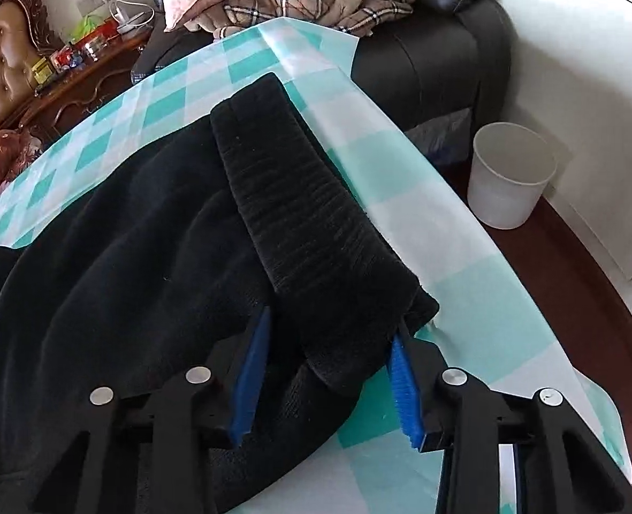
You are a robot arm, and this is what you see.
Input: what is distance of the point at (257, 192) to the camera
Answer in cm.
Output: That's 15.7 cm.
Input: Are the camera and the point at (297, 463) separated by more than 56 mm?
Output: Yes
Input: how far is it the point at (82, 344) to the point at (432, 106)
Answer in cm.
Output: Somewhere around 74.6 cm.
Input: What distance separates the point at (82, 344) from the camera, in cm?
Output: About 15.4 cm from the camera.
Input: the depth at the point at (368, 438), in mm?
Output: Estimated at 127 mm.
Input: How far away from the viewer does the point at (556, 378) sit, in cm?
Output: I'd estimate 11.4 cm.
